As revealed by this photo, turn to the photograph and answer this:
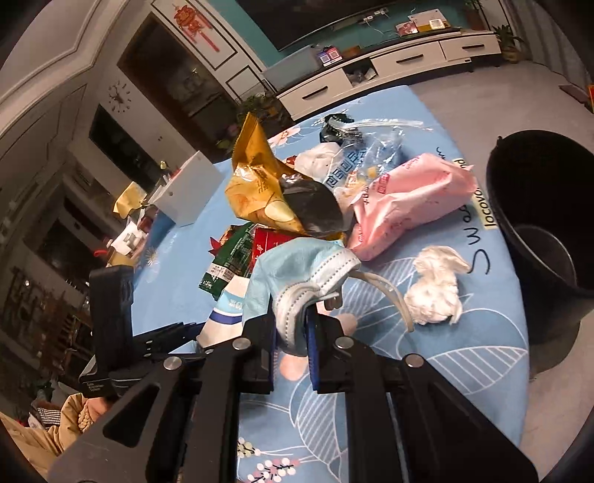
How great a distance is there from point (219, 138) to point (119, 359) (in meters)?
3.662

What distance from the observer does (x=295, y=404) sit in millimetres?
156

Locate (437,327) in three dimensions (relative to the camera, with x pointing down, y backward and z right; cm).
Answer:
(6.3, -13.4, 10.4)

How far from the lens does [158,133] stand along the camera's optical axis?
7.950 ft

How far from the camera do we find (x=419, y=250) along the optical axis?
180mm

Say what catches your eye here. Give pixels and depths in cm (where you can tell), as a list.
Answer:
- pink wrapper (405, 197): 15.9 cm
- white box (189, 193): 56.1 cm
- crumpled light-blue face mask (297, 271): 11.7 cm
- black bucket (542, 208)
- white tissue wad (434, 290): 12.7 cm

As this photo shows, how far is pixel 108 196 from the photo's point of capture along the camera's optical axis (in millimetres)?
2997

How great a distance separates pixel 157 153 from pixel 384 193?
347.1cm

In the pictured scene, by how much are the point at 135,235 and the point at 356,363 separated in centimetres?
97.6

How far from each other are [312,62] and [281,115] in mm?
540

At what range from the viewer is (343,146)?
0.833 feet

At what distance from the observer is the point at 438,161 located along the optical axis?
13.6 centimetres

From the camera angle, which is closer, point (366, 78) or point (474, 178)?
point (474, 178)

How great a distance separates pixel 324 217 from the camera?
18.7 centimetres

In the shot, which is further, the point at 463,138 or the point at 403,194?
the point at 463,138

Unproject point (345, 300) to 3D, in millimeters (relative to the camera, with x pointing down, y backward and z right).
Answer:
(53, -195, 46)

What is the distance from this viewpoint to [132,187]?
30.64 inches

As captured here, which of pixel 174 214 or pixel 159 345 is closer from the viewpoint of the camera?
pixel 159 345
